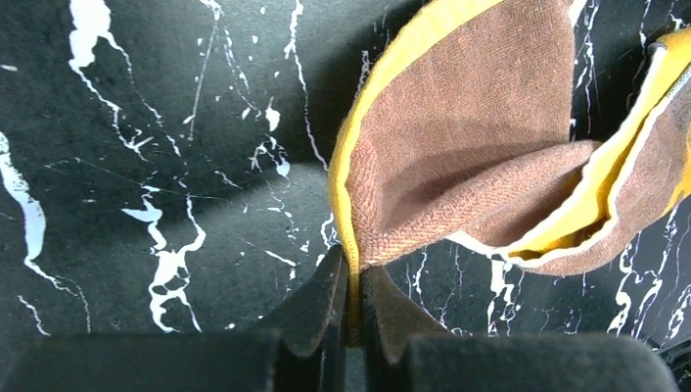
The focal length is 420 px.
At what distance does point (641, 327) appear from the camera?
390 millimetres

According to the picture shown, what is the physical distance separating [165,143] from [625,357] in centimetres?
16.0

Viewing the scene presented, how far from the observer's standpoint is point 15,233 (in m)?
0.15

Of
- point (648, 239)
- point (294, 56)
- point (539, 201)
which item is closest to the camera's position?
point (294, 56)

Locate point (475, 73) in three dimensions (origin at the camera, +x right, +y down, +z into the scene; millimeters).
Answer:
(60, -57, 194)

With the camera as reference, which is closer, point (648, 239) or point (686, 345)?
point (648, 239)

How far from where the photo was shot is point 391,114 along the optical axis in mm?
183

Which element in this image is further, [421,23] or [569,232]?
[569,232]

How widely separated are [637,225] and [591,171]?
69 mm

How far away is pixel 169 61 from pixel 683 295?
490 mm

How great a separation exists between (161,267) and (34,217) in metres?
0.05

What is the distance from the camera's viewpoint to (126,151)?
15.6 cm

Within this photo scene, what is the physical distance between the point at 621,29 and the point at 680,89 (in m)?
0.06

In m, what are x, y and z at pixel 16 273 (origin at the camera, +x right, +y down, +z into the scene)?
(-0.121, 0.029, 0.157)

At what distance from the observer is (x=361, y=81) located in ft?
0.60

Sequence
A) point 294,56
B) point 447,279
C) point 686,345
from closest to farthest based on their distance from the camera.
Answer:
1. point 294,56
2. point 447,279
3. point 686,345

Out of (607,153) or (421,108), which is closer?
(421,108)

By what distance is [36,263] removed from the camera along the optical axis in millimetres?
159

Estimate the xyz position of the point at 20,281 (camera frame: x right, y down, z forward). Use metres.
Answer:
(-0.120, 0.032, 0.159)

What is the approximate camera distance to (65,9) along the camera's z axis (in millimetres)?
134

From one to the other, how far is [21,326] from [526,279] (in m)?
0.28

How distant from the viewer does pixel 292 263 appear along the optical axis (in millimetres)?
203

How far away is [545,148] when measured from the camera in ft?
0.73
